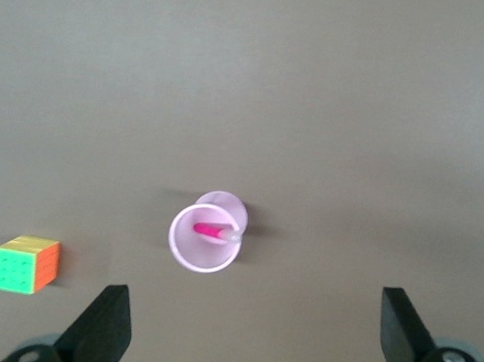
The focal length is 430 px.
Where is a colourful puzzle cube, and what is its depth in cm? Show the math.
Location: (25, 264)
Edge pixels: (22, 294), (28, 236)
Size in pixels = sqrt((28 - 22)^2 + (294 - 236)^2) = 58 px
Real size: about 8.6 cm
Depth = focal length * real size / size in pixels = 430 * 8.6 / 58 = 63.8 cm
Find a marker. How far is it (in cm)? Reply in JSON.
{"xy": [214, 231], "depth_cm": 60.4}
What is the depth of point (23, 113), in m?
0.626
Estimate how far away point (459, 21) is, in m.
0.588
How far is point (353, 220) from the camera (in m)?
0.625
